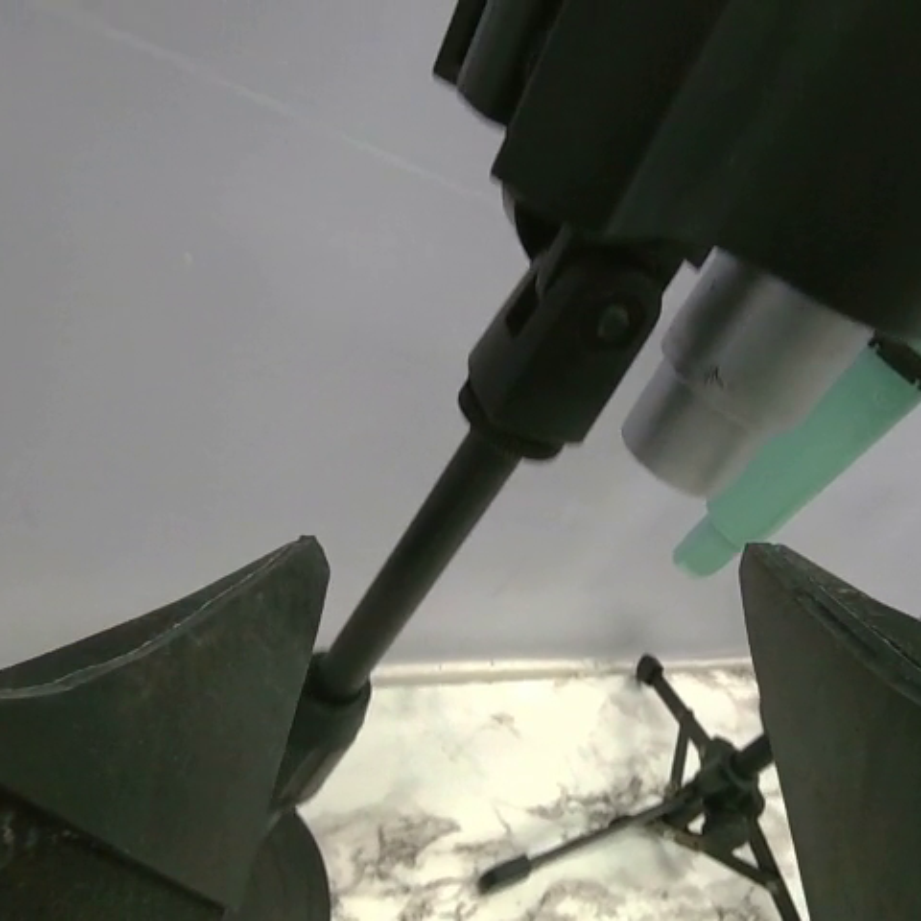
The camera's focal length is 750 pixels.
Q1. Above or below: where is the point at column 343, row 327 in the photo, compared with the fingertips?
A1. above

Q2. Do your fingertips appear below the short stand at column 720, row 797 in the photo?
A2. no

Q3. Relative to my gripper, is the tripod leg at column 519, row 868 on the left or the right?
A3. left

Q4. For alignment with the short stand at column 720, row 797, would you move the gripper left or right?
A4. right

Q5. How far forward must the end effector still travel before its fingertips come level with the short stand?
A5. 2.7 centimeters

